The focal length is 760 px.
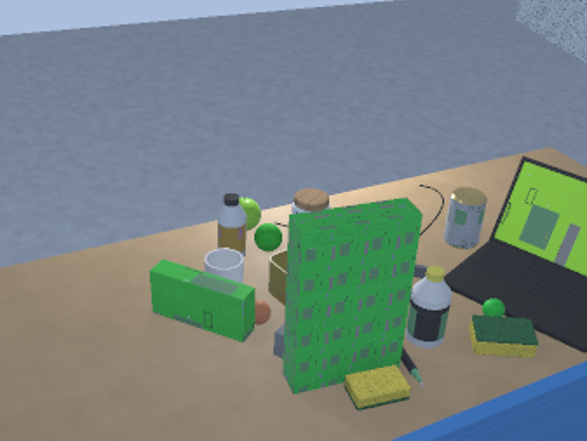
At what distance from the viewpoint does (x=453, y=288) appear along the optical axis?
1418mm

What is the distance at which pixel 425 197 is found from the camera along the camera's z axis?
174.2 centimetres

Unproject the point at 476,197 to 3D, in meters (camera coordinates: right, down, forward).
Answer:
(0.371, -0.046, 1.519)

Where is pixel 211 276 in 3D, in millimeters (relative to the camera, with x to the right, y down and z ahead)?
(-137, 95, 1282)

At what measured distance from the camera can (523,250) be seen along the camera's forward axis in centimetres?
152.5

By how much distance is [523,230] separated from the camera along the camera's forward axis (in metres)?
1.528

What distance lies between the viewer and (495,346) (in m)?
1.254

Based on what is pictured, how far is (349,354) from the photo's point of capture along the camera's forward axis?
1.167 meters

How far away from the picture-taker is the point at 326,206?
1.466 metres

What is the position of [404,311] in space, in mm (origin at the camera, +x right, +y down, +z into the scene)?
(174, 141, 1163)

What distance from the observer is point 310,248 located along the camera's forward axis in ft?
3.402

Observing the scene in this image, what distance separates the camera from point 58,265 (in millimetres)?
1450
